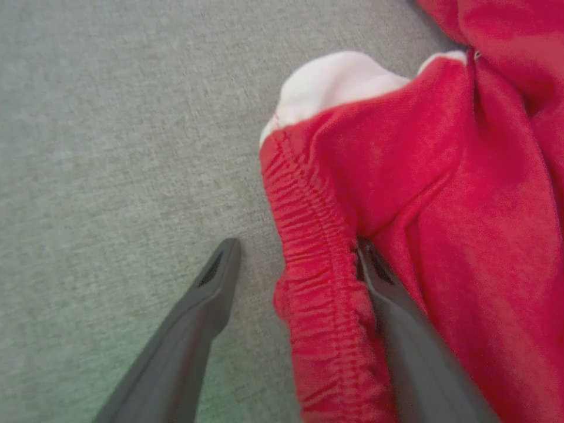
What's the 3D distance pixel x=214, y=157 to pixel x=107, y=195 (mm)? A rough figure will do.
39 mm
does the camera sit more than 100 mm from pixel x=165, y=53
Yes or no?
Yes
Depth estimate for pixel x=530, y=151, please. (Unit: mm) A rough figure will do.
98 mm
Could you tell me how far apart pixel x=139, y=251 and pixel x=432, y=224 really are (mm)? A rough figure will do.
101 mm
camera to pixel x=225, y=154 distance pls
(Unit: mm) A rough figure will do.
113 mm
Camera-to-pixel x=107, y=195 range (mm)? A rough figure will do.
106 mm
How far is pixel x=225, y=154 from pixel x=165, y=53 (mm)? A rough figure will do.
58 mm
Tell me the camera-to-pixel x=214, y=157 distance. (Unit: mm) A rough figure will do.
112 mm
